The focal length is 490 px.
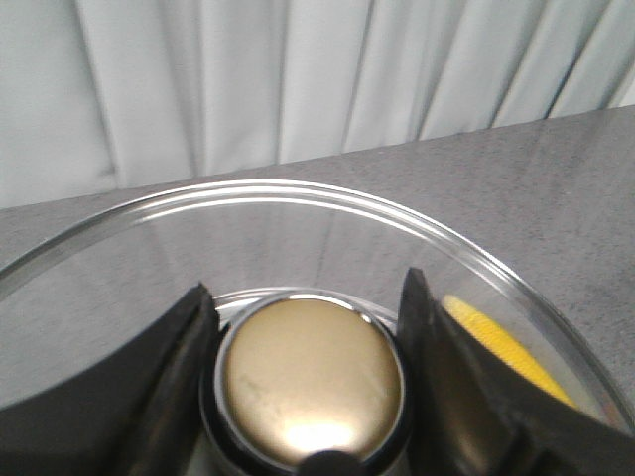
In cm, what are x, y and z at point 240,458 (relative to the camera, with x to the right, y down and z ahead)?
(-1.4, 4.4, 8.9)

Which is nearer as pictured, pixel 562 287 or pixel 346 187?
pixel 562 287

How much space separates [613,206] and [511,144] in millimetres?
163

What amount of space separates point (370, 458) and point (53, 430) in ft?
0.172

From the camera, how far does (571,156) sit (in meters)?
0.720

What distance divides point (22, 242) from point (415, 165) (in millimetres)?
467

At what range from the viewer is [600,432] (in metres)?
0.071

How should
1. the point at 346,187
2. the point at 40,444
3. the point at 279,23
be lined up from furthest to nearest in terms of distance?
the point at 346,187 → the point at 279,23 → the point at 40,444

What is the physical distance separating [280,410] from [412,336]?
3.5 centimetres

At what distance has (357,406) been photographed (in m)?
0.094

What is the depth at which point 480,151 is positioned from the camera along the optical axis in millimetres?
704

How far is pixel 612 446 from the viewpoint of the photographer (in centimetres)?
6.7

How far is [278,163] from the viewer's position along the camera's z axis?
24.67 inches

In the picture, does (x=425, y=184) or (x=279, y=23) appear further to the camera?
(x=425, y=184)

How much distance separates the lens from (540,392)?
80 millimetres

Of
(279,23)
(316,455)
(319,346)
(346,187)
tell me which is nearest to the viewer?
(316,455)

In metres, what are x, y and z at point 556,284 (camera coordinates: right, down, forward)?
(0.252, 0.072, 0.520)

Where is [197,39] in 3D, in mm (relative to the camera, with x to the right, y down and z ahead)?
(-117, -172, 474)

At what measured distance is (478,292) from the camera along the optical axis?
0.198m

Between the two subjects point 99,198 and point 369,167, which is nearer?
point 99,198

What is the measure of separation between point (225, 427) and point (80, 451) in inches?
1.34

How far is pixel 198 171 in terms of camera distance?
58.2 cm
